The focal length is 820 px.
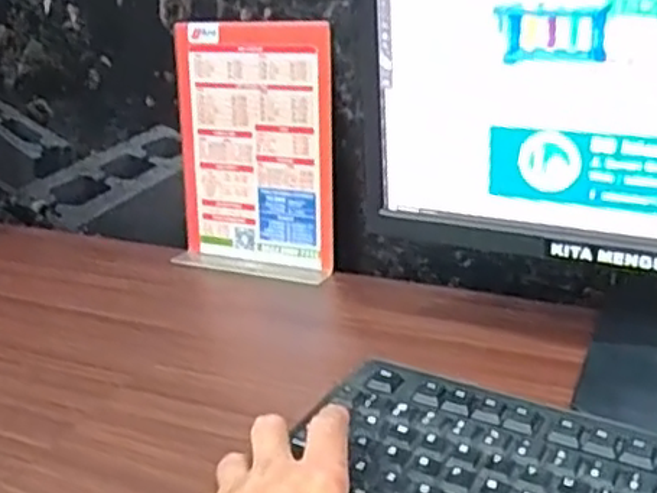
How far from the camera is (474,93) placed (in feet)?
1.711

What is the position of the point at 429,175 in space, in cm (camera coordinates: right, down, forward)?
(6.8, -4.8, 55.8)

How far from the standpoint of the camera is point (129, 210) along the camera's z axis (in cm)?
84.9

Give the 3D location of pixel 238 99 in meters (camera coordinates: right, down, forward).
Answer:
(-0.079, -0.129, 0.715)

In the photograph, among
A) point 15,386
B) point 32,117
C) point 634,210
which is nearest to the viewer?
point 634,210

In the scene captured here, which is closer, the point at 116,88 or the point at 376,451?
the point at 376,451

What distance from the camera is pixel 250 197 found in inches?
28.87

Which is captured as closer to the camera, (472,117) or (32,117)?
(472,117)

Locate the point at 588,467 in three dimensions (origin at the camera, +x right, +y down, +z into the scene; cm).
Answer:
(13.4, 11.4, 43.1)

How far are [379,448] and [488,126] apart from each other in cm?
21.4

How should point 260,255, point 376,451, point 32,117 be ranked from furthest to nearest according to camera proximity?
point 32,117
point 260,255
point 376,451

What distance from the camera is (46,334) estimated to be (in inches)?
25.28

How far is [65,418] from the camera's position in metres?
0.536

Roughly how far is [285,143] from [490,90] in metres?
0.232

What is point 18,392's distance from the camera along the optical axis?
0.569 meters

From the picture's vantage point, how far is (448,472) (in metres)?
0.436

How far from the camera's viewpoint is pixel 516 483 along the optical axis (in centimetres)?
42.5

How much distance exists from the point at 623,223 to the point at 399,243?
23.8 cm

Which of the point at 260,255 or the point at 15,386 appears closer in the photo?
the point at 15,386

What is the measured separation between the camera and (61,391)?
56.9cm

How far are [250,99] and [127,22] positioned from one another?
0.146 meters

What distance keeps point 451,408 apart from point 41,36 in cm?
56.1

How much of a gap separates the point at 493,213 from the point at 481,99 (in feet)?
0.251
